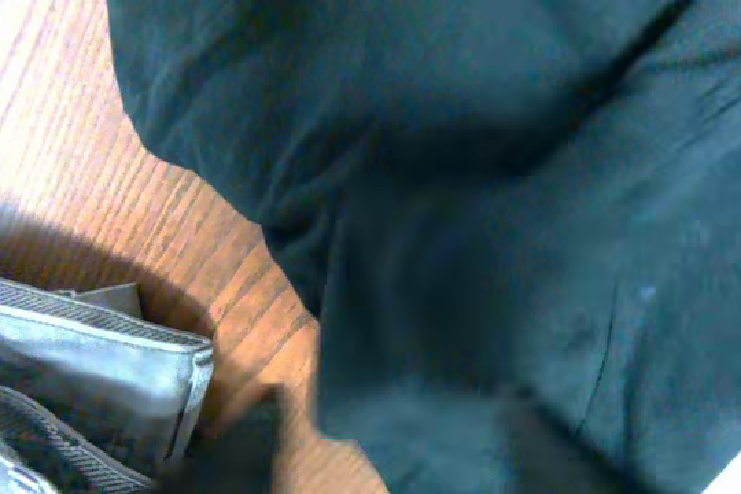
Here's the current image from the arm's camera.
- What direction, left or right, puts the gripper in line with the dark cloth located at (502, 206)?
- Easy: right.
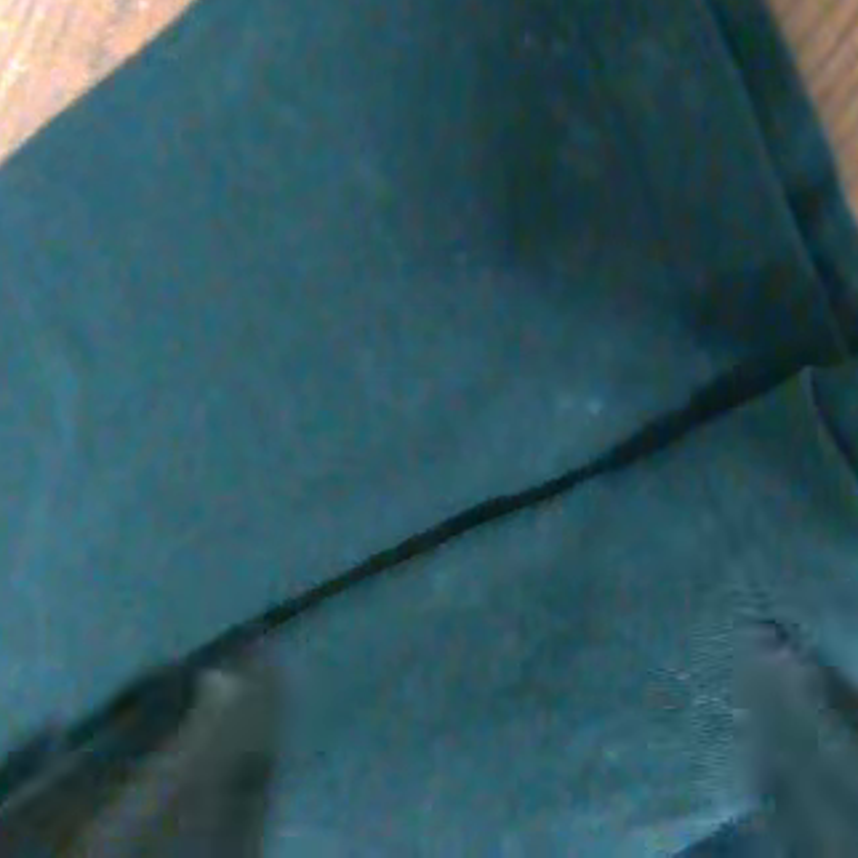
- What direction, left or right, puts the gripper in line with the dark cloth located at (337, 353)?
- Easy: left.
